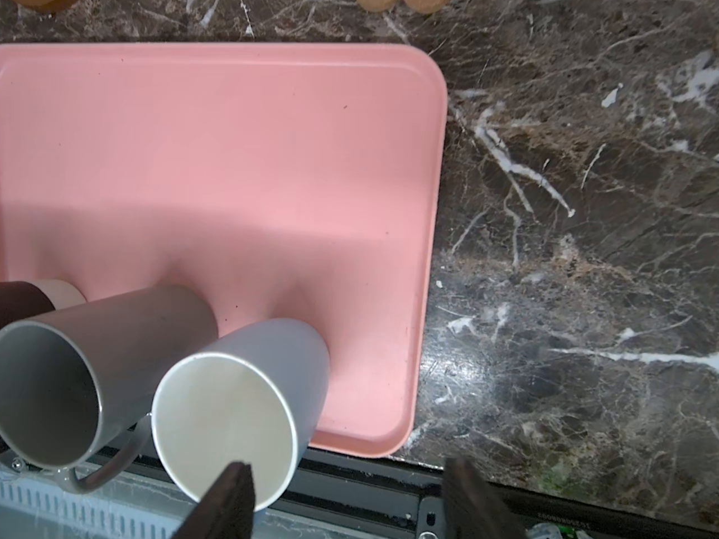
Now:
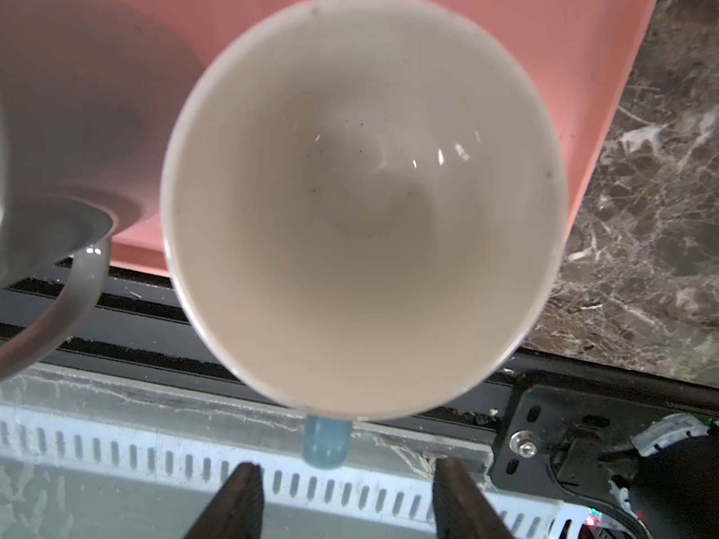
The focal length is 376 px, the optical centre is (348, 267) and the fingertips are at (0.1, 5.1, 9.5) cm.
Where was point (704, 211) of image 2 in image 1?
[521, 368]
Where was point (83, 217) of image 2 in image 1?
[142, 404]
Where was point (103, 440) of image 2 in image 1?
[156, 526]
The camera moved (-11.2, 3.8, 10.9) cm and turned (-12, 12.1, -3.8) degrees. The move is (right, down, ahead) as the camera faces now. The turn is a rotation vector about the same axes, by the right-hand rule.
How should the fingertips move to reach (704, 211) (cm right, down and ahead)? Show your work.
Match in image 1: (521, 368)
Lens distortion: small
Corrected for the turn = (521, 368) rotated by (12, -12.1, 3.8) degrees = (424, 290)
Disparity in x = 424 - 704 = -280 px
Pixels from centre = 424 - 348 = 76 px
Depth = (focal length * move right - pixels from centre * move ahead) / disparity = (376 * (-11.2) - 76 * 10.9) / (-280) = (-4211.2 - 828.4) / (-280) = -5039.6 / (-280) = 18.0 cm
Right of the camera ~ 17.1 cm
Down from the camera ~ -2.5 cm
Offset = (right, down, depth) - fingertips = (17.1, -2.5, 18.0) - (0.1, 5.1, 9.5) = (17.0, -7.6, 8.5) cm
If I closed now, would that point be between the fingertips? no
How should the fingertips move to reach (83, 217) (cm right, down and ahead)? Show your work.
Match in image 1: (142, 404)
Lens distortion: small, but non-square pixels can throw off triangulation
Depth by eye ~ 9.3 cm
Right of the camera = (x - centre x) * depth / focal length = (83 - 348) * 9.3 / 376 = -6.6 cm
Down from the camera = (y - centre y) * depth / focal length = (217 - 267) * 9.3 / 376 = -1.2 cm
Offset = (right, down, depth) - fingertips = (-6.6, -1.2, 9.3) - (0.1, 5.1, 9.5) = (-6.7, -6.3, -0.2) cm
If I closed now, would that point be between the fingertips? no
